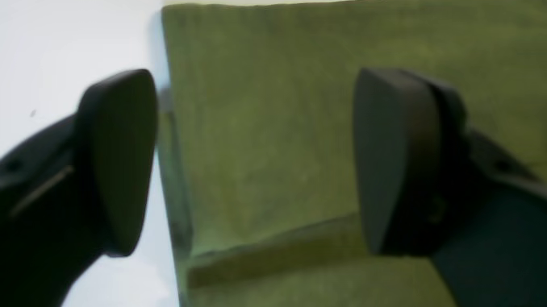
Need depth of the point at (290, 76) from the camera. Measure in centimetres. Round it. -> Roughly 20 cm from the viewpoint.
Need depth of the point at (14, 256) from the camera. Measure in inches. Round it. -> Somewhere near 3 in.
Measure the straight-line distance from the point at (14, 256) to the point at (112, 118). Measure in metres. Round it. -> Roughly 0.03 m in a straight line.
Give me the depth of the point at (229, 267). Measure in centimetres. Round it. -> I'd estimate 19 cm.
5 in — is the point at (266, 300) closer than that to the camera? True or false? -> False.
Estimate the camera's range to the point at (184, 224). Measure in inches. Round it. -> It's about 7 in away.
